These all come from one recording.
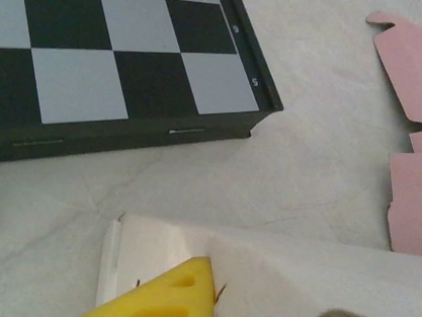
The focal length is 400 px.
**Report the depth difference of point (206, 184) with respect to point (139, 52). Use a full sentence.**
Point (206, 184) is farther from the camera than point (139, 52) by 3.5 centimeters.

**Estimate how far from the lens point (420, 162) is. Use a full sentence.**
The distance from the camera to point (420, 162) is 30.0 centimeters.

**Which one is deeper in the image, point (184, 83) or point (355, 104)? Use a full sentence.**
Seen from the camera, of point (355, 104) and point (184, 83) the further one is point (355, 104).

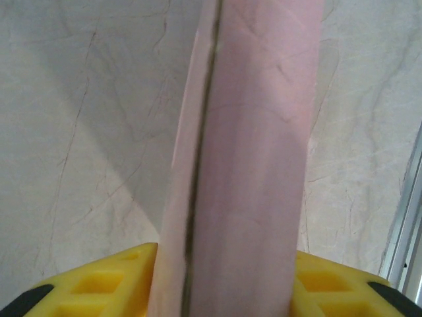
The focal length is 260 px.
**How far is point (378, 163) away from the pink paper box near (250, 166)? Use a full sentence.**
The pink paper box near (250, 166) lies at a distance from point (378, 163) of about 20.7 centimeters.

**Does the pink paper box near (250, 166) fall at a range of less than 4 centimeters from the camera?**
Nope.

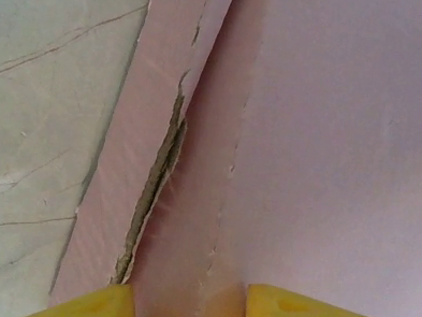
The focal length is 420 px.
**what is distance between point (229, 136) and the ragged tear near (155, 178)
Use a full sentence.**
The vector from point (229, 136) to the ragged tear near (155, 178) has a length of 1.9 centimeters.

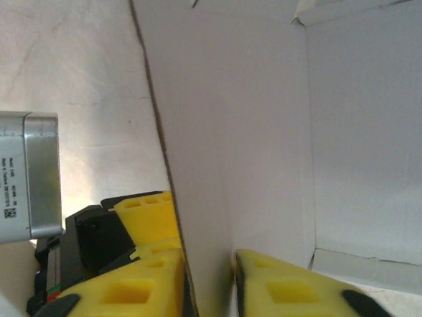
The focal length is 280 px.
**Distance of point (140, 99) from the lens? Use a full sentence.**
The image puts point (140, 99) at a depth of 28.5 centimeters.

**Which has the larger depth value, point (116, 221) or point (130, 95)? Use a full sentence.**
Seen from the camera, of point (116, 221) and point (130, 95) the further one is point (130, 95).

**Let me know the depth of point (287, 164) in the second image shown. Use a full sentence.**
The depth of point (287, 164) in the second image shown is 6.2 centimeters.

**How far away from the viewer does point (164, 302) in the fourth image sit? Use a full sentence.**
Measured from the camera, point (164, 302) in the fourth image is 6.1 centimeters away.

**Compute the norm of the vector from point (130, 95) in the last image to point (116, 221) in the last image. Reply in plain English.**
Straight-line distance, point (130, 95) in the last image to point (116, 221) in the last image: 16.9 centimeters.

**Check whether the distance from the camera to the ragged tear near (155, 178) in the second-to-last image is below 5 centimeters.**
Nope.

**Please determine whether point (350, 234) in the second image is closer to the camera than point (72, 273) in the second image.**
Nope.

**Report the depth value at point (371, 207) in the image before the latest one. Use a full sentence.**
Looking through the camera, point (371, 207) in the image before the latest one is about 13.3 centimeters away.

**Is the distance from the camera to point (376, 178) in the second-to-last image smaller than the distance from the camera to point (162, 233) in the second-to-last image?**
Nope.

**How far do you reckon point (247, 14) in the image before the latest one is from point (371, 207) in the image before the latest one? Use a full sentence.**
The real-world distance between point (247, 14) in the image before the latest one and point (371, 207) in the image before the latest one is approximately 7.8 centimeters.

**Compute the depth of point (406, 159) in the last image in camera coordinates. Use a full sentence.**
The camera is separated from point (406, 159) in the last image by 20.2 centimeters.

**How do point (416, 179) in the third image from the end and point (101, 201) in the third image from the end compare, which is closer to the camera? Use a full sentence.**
Looking at point (416, 179) in the third image from the end and point (101, 201) in the third image from the end, what sits nearer the lens is point (101, 201) in the third image from the end.

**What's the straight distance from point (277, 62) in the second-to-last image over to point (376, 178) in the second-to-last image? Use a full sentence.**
Point (277, 62) in the second-to-last image and point (376, 178) in the second-to-last image sit about 6.1 centimeters from each other.

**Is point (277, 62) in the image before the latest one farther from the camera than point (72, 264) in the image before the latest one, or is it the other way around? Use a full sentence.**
Of point (277, 62) in the image before the latest one and point (72, 264) in the image before the latest one, the one with the larger depth is point (72, 264) in the image before the latest one.

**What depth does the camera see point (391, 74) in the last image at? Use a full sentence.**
Point (391, 74) in the last image lies at roughly 18.8 centimeters from the camera.

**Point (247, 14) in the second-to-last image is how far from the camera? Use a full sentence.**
Along the camera's viewing axis, point (247, 14) in the second-to-last image is 8.5 centimeters out.

